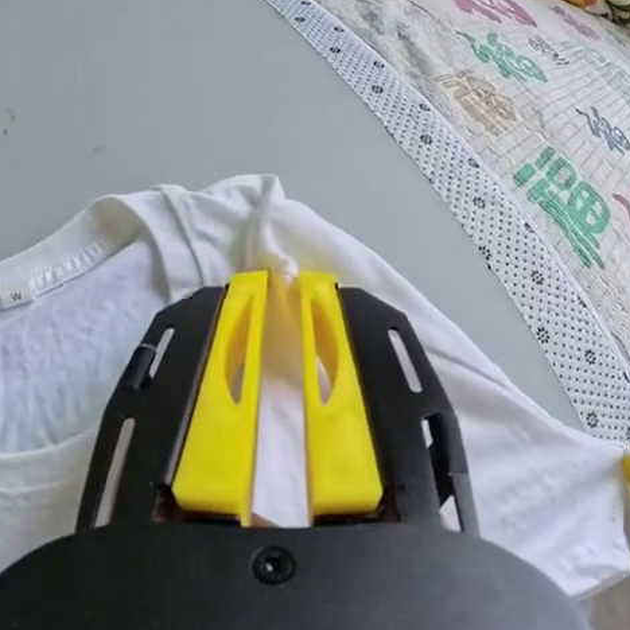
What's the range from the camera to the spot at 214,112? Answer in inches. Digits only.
13.8
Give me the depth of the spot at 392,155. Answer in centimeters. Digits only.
37.2
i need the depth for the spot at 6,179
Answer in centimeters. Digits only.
28.4
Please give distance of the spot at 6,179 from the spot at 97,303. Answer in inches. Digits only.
7.7
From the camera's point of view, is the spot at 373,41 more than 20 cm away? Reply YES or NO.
YES.
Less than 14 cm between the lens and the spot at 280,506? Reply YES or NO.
NO.
